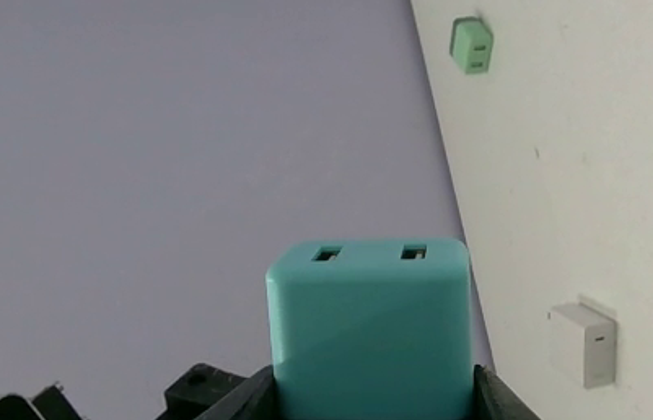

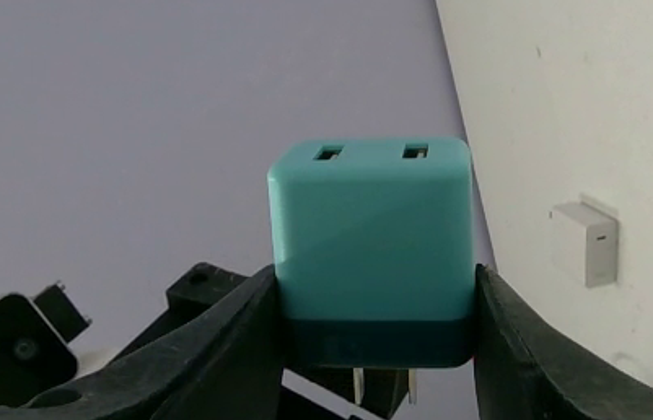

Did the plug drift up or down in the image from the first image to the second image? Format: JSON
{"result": "up"}
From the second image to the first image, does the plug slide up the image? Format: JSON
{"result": "no"}
